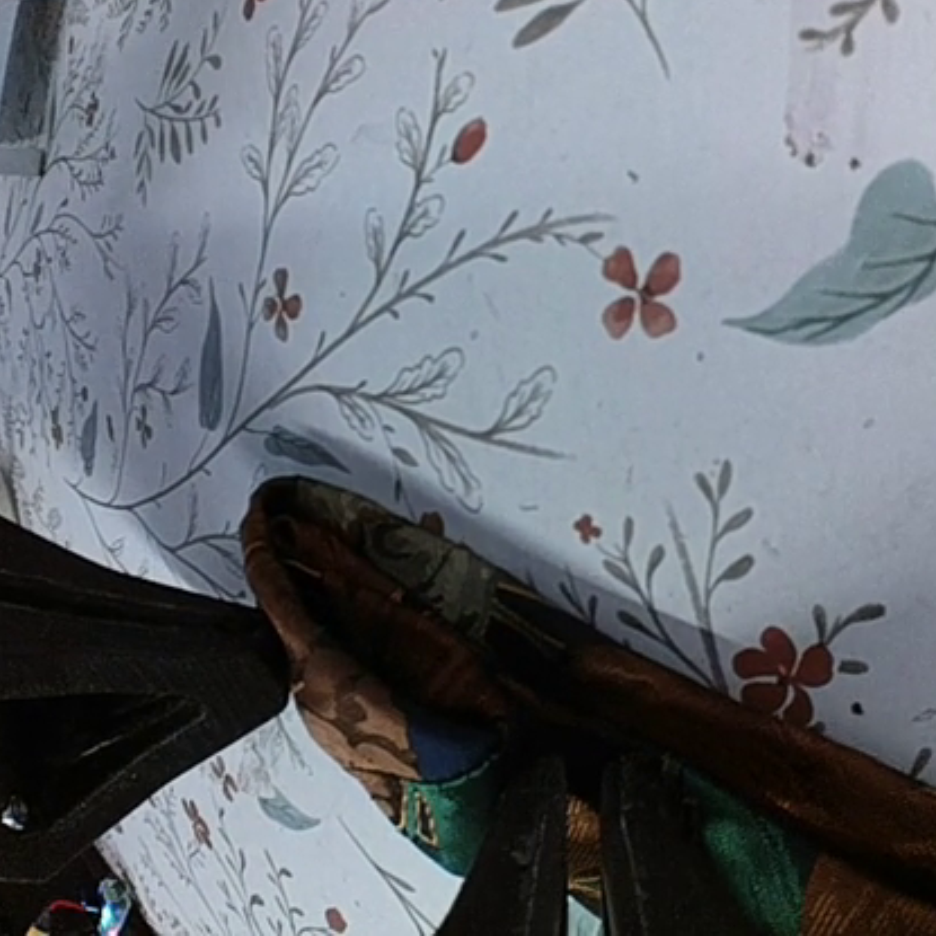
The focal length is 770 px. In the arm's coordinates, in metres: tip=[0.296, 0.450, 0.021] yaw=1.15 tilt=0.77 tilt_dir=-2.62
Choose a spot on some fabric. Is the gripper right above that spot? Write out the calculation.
Fabric: at (878, 851)
Going straight down, the gripper lands at: (585, 783)
Error right in the picture: about 0.038 m
Error up in the picture: about -0.002 m
Picture right, in the arm's axes = (cos(yaw), sin(yaw)) = (cos(1.15), sin(1.15)) = (0.408, 0.913)
Picture up, in the arm's axes = (-sin(yaw), cos(yaw)) = (-0.913, 0.408)
Move = error right * picture right + error up * picture up = 0.038 * (0.408, 0.913) + (-0.002) * (-0.913, 0.408) = (0.017, 0.034) m
New position = tip + move = (0.296, 0.450) + (0.017, 0.034) = (0.313, 0.484) m
Distance to move = sqrt(0.017^2 + 0.034^2) = 0.038 m
Lined up (within 0.02 m)? 0.038 >= 0.02, so no
